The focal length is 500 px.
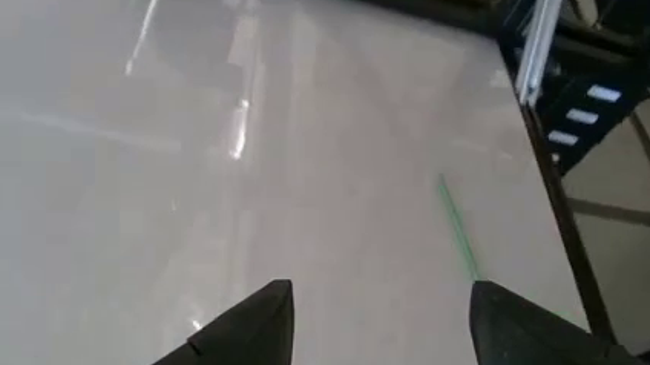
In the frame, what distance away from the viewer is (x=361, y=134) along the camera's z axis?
1.452ft

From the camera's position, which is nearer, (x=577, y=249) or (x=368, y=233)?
(x=368, y=233)

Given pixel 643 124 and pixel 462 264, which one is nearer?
pixel 462 264

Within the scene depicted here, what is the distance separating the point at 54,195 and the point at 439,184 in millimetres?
294

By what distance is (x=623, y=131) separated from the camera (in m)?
2.174

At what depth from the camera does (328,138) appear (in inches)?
16.83

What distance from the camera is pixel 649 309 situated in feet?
5.094

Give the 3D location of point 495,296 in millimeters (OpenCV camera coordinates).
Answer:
(33, 22, 93)

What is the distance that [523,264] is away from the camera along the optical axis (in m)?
0.402

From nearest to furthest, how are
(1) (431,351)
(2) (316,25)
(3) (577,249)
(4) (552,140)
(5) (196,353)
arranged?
(5) (196,353) < (1) (431,351) < (3) (577,249) < (2) (316,25) < (4) (552,140)

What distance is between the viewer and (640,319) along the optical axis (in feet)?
4.969

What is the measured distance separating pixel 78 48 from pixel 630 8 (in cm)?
266.5

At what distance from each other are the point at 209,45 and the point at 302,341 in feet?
0.926

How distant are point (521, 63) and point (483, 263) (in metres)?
0.280

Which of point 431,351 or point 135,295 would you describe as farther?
point 431,351

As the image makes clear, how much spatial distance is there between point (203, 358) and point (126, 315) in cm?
25.0

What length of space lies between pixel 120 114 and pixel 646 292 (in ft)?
5.857

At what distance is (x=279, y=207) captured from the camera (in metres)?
0.369

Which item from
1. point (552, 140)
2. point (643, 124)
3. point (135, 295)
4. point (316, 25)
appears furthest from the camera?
point (643, 124)

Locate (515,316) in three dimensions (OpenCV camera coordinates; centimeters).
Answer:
(3.3, 2.3, 8.3)

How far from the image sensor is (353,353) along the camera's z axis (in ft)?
1.027

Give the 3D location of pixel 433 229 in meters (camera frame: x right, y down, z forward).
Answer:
(0.088, 0.038, 0.398)

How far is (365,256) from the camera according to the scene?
1.190 feet
